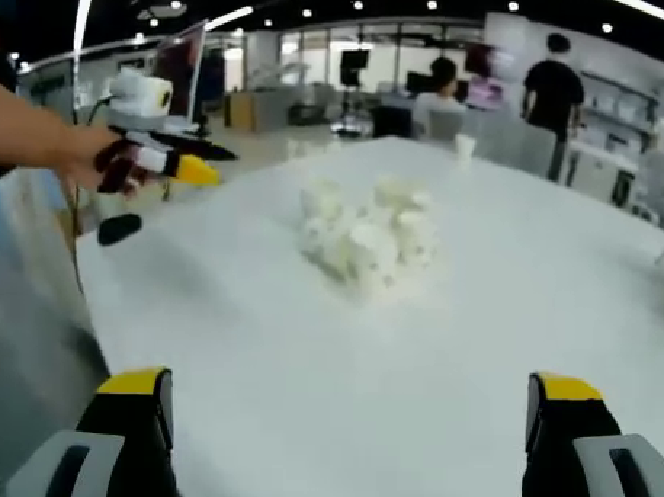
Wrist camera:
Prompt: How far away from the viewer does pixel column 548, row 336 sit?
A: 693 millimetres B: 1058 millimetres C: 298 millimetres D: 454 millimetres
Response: C: 298 millimetres

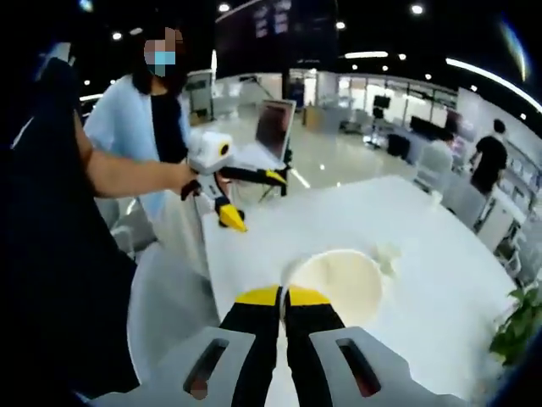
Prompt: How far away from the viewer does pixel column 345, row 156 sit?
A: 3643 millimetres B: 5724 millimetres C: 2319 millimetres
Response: A: 3643 millimetres

